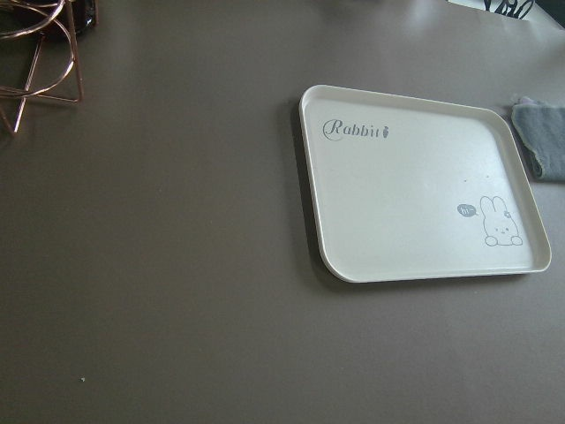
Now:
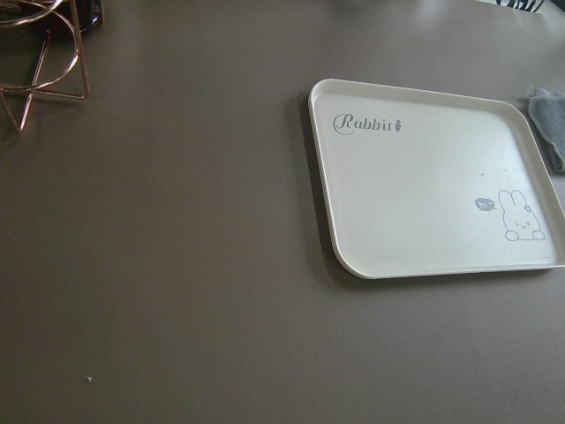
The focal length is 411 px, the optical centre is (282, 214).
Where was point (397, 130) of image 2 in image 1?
[385, 136]
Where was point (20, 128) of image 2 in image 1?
[14, 131]
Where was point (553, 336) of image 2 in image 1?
[526, 338]
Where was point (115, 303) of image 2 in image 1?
[108, 305]
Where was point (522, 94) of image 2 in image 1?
[506, 102]
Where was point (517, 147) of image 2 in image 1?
[500, 154]
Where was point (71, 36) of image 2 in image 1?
[64, 39]
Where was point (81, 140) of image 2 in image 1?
[75, 143]
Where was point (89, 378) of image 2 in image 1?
[83, 379]
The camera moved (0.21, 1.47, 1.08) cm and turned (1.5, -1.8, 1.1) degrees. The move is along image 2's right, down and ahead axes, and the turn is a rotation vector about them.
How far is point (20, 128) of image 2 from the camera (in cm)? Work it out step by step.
In image 1: (14, 131)
Lens distortion: small
With the camera's turn undone = (14, 131) rotated by (-1.5, 1.8, -1.1) degrees = (32, 149)
Shift in y = 149 − 128 = 21 px
Pixels from centre = 149 − 214 = -65 px
Depth = (focal length × move down − pixels from centre × move ahead) / shift = (411 × 1.47 − (-65) × 1.08) / 21 = (604.17 − (-70.2)) / 21 = 674.37 / 21 = 32.1 cm
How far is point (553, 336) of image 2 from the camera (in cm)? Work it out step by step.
In image 1: (526, 338)
Lens distortion: small
With the camera's turn undone = (526, 338) rotated by (-1.5, 1.8, -1.1) degrees = (548, 347)
Shift in y = 347 − 336 = 11 px
Pixels from centre = 347 − 214 = 133 px
Depth = (focal length × move down − pixels from centre × move ahead) / shift = (411 × 1.47 − 133 × 1.08) / 11 = (604.17 − 143.64) / 11 = 460.53 / 11 = 41.9 cm
